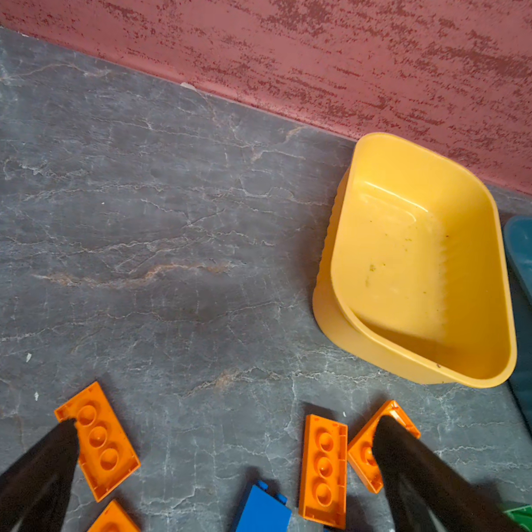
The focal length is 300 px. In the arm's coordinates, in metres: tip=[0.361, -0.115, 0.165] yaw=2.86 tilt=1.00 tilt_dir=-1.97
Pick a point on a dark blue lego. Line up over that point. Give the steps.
Dark blue lego: at (263, 514)
Where the gripper would land: (186, 444)
Offset right in the picture ≈ 0.054 m
Offset up in the picture ≈ -0.040 m
Picture right, in the arm's axes = (cos(yaw), sin(yaw)) = (cos(2.86), sin(2.86)) = (-0.961, 0.278)
Picture up, in the arm's axes = (-sin(yaw), cos(yaw)) = (-0.278, -0.961)
Move = offset right × picture right + offset up × picture up = 0.054 × (-0.961, 0.278) + (-0.040) × (-0.278, -0.961) = (-0.041, 0.053) m
New position = tip + move = (0.361, -0.115) + (-0.041, 0.053) = (0.320, -0.062) m
Distance to move = √((-0.041)² + 0.053²) = 0.067 m
Lined up already (within 0.02 m)? 0.067 ≥ 0.02, so no
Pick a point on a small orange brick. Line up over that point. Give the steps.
Small orange brick: at (361, 459)
Where the gripper would land: (186, 444)
Offset right in the picture ≈ 0.138 m
Offset up in the picture ≈ -0.010 m
Picture right, in the arm's axes = (cos(yaw), sin(yaw)) = (cos(2.86), sin(2.86)) = (-0.961, 0.278)
Picture up, in the arm's axes = (-sin(yaw), cos(yaw)) = (-0.278, -0.961)
Move = offset right × picture right + offset up × picture up = 0.138 × (-0.961, 0.278) + (-0.010) × (-0.278, -0.961) = (-0.130, 0.048) m
New position = tip + move = (0.361, -0.115) + (-0.130, 0.048) = (0.231, -0.067) m
Distance to move = √((-0.130)² + 0.048²) = 0.139 m
Lined up already (within 0.02 m)? 0.139 ≥ 0.02, so no
